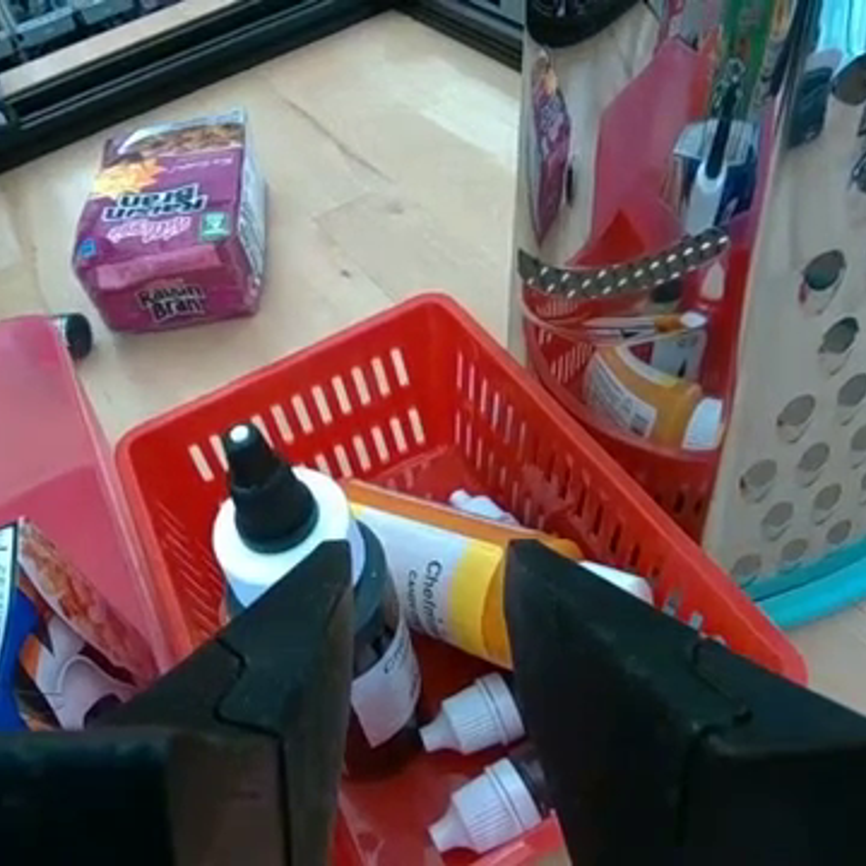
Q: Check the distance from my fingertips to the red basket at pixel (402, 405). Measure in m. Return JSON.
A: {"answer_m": 0.148}
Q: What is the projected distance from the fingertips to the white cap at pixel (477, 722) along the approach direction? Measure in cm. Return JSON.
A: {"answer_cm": 5.9}
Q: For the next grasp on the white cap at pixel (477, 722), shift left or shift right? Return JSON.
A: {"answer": "right"}
